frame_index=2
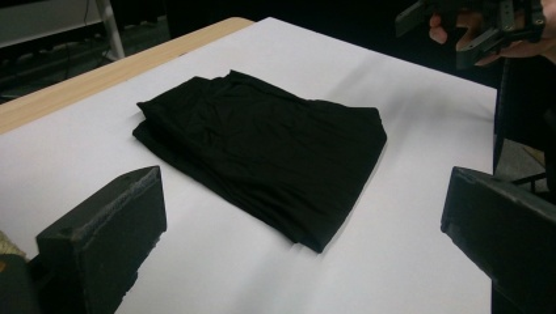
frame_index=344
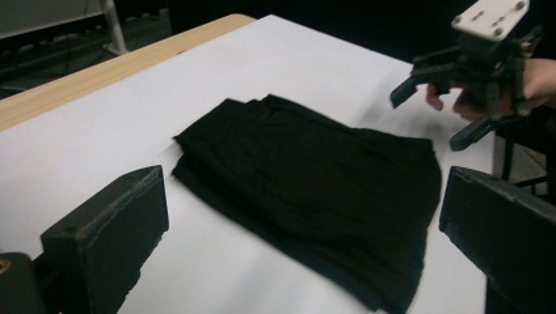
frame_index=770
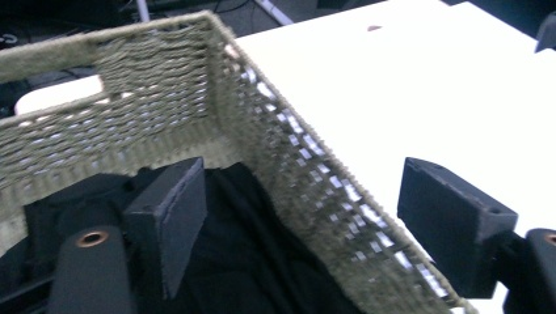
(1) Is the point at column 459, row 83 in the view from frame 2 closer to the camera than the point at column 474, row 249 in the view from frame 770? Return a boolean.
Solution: false
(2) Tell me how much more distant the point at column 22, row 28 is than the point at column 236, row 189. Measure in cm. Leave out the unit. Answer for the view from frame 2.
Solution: 105.8
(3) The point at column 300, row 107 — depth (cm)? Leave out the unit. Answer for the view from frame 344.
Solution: 38.9
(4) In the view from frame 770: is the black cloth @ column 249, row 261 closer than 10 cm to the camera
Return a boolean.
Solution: false
